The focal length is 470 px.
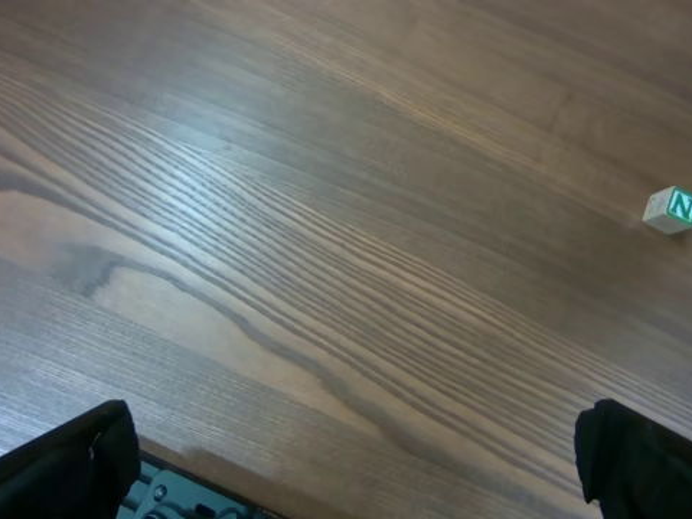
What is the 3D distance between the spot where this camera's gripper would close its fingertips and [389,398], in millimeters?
304

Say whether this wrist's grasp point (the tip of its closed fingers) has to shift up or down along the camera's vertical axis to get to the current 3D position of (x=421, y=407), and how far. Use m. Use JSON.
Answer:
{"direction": "down", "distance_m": 0.089}

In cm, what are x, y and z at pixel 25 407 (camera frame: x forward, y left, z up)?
(37.1, 25.0, -11.5)

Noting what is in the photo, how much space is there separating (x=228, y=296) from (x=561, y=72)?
0.38 meters

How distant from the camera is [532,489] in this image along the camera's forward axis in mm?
379

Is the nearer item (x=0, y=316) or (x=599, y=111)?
(x=0, y=316)

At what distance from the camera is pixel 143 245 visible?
398 millimetres

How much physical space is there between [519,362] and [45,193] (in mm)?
427

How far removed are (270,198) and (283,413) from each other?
181 millimetres

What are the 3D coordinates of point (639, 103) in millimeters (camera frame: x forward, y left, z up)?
(449, -291, 155)

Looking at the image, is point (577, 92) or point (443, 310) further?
point (577, 92)

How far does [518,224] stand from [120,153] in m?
0.36

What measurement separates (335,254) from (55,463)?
0.34 metres

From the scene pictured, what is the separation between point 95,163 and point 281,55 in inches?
7.50

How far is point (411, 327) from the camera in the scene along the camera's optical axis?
1.304 ft

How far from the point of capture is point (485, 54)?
0.45m

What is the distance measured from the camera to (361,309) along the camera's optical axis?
398mm

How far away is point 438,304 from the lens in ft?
1.32

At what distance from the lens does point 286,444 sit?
0.38 meters

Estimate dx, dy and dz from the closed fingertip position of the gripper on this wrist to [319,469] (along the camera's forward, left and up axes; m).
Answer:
(0.279, 0.024, -0.134)

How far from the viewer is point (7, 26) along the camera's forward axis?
42.5 cm

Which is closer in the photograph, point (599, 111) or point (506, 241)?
point (506, 241)

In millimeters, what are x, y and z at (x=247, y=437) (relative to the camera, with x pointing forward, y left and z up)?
(376, 78, -142)

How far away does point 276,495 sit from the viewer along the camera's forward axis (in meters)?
0.37

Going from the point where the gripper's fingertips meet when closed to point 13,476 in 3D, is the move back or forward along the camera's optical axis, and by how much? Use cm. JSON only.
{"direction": "back", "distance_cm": 2.8}
